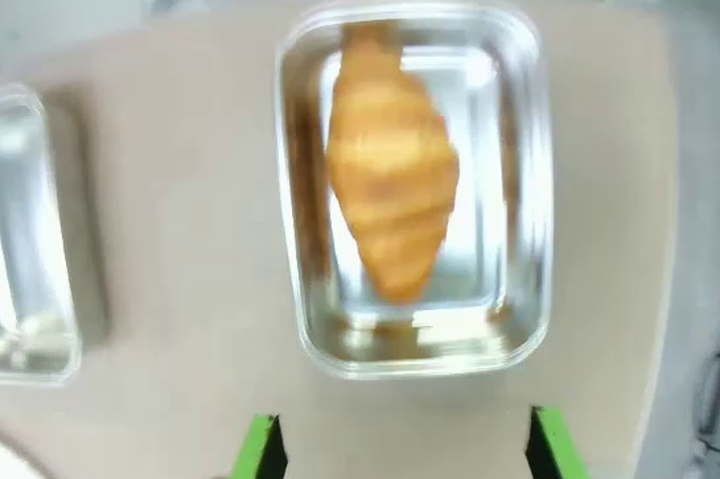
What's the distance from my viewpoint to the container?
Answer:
268 millimeters
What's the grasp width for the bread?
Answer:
65 millimeters
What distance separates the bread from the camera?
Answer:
225 millimeters
